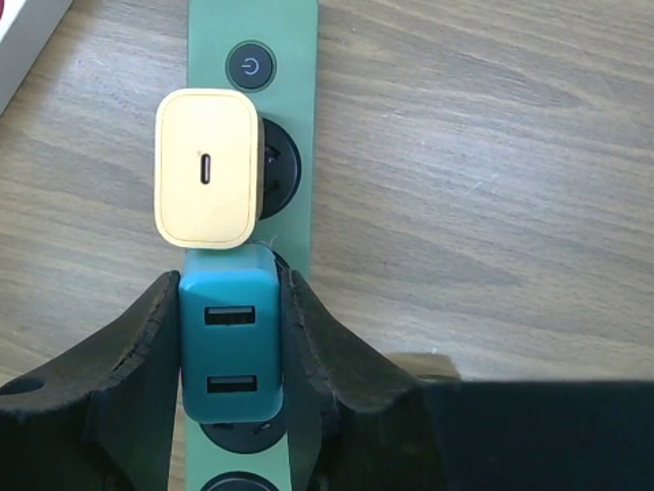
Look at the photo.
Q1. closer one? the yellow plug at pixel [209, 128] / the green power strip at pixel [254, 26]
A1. The yellow plug sits closer.

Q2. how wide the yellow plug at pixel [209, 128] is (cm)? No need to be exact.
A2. 3 cm, roughly.

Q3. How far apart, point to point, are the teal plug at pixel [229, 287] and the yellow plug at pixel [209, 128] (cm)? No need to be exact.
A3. Approximately 4 cm.

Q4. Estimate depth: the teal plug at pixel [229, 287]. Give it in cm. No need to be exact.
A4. About 13 cm from the camera.

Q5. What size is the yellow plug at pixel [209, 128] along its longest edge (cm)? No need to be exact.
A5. Around 4 cm, longest side.

